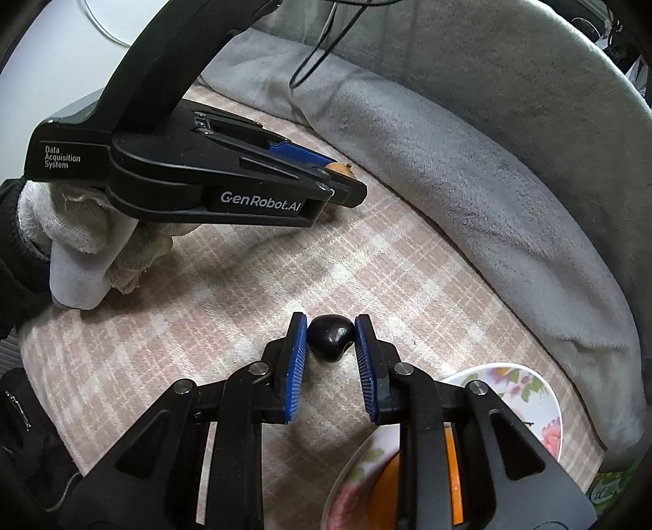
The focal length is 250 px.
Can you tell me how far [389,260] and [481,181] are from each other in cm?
8.9

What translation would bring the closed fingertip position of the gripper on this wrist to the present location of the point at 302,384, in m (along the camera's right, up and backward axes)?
(-0.015, -0.037, -0.003)

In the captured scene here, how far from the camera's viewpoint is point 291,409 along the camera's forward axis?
0.232 feet

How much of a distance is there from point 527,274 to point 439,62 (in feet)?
0.581

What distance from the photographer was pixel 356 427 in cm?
12.2

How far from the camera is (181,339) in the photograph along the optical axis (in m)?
0.134

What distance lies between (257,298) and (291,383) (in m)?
0.084

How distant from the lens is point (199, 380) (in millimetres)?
124

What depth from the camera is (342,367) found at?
0.139 m

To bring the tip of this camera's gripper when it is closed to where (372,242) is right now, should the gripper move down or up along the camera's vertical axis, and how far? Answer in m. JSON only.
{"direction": "up", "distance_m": 0.047}

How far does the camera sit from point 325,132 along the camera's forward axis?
0.689 ft

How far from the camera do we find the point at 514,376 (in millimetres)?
109

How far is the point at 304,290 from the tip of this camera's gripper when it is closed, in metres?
0.036

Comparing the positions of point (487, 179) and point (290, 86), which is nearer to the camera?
point (487, 179)

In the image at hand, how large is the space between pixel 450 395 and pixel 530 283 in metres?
0.138

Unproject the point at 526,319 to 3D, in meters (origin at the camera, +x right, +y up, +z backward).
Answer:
(0.160, -0.050, -0.151)

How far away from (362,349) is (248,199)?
72 mm

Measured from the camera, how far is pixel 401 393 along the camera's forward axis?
0.236 ft

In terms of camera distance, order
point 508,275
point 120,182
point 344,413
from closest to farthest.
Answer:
point 120,182 → point 344,413 → point 508,275

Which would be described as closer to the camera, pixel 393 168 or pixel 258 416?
pixel 258 416

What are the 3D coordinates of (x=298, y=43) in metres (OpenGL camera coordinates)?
(-0.033, 0.240, -0.205)

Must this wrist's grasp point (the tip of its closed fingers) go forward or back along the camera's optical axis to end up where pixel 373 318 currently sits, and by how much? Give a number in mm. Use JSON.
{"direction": "forward", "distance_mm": 24}

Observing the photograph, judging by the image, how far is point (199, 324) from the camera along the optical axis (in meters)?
0.140

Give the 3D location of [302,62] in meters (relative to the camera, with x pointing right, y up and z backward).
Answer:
(-0.025, 0.197, -0.198)

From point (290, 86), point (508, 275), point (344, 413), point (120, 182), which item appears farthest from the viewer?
point (290, 86)

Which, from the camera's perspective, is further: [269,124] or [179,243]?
[269,124]

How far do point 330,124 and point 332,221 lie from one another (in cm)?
9.5
